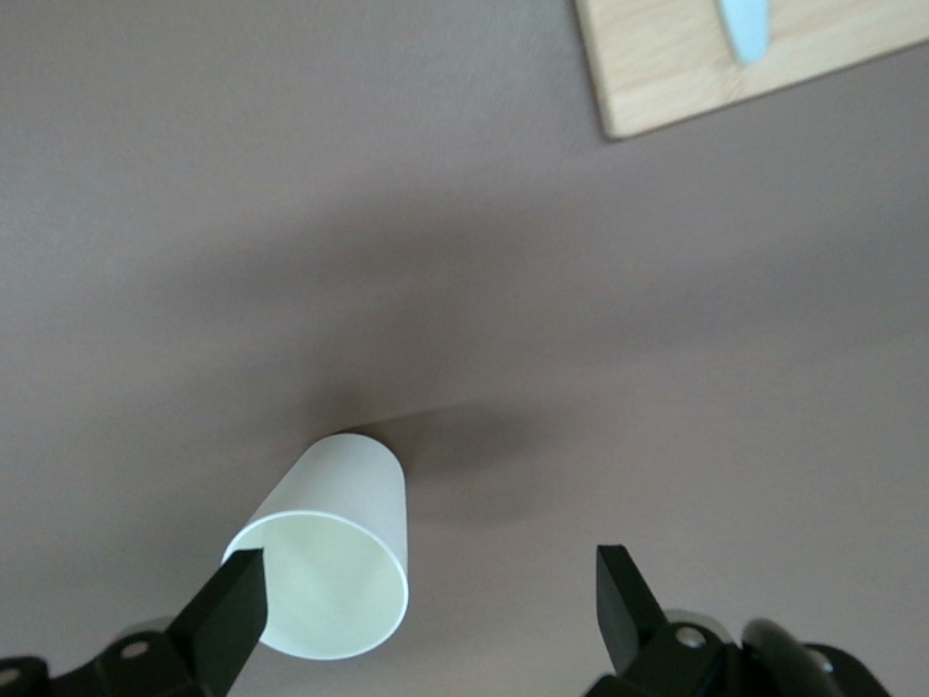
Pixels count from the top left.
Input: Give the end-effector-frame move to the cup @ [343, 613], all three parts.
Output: 4 centimetres left, 6 centimetres down, 7 centimetres forward
